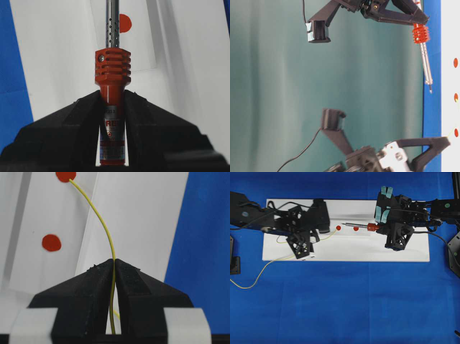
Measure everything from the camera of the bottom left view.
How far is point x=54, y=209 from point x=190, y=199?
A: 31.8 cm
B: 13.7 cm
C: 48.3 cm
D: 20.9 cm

B

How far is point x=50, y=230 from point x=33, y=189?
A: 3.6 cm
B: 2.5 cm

A

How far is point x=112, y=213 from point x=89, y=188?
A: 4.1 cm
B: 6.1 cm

A

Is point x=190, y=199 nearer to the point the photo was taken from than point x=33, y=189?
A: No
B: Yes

A

